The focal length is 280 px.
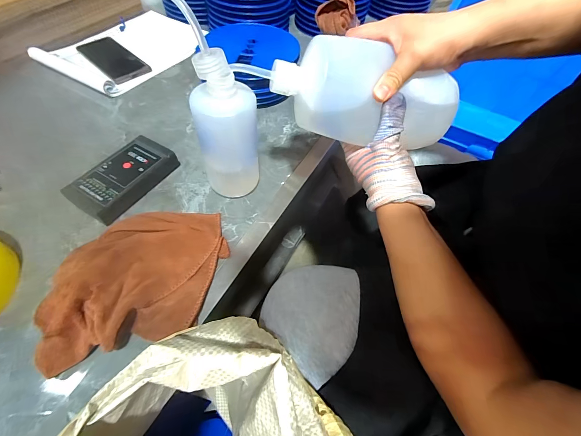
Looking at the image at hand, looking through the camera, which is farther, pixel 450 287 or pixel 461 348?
pixel 450 287

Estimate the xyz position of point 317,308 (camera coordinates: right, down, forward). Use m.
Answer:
(0.024, 0.082, 0.253)

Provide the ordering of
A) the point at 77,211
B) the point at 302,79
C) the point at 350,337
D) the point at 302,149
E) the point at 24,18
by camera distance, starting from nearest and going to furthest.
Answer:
the point at 350,337
the point at 302,79
the point at 77,211
the point at 302,149
the point at 24,18

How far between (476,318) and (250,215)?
0.269m

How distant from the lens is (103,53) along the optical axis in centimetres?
56.7

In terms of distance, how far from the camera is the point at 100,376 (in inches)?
10.55

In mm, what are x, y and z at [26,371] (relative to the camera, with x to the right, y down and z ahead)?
(-250, 146, 266)

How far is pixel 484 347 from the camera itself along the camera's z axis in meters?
0.217

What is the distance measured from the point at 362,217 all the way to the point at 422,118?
26.7 cm

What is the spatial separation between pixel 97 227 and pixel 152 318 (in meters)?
0.154

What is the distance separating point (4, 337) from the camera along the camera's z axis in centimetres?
28.0

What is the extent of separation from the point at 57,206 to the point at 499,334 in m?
0.516

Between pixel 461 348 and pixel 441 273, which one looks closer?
pixel 461 348

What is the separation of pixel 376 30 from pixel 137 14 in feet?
2.174

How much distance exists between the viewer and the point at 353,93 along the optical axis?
28.5 cm

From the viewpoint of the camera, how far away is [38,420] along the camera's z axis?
0.244 m

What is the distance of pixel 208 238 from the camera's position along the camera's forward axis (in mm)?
345

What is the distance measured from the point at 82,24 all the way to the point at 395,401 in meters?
0.862

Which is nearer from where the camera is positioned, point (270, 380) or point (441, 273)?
point (270, 380)

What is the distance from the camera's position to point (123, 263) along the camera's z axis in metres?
0.303

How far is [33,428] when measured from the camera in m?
0.240

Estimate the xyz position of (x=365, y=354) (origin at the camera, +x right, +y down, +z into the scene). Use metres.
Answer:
(0.070, 0.126, 0.260)

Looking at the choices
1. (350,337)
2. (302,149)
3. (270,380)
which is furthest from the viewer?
(302,149)
